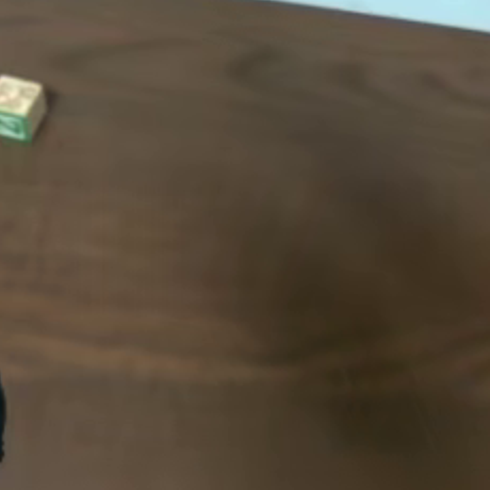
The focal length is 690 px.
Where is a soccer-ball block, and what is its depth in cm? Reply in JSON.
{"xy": [13, 103], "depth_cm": 46.8}
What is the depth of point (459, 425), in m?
0.428
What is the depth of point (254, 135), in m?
0.530
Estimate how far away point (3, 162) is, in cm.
47.1
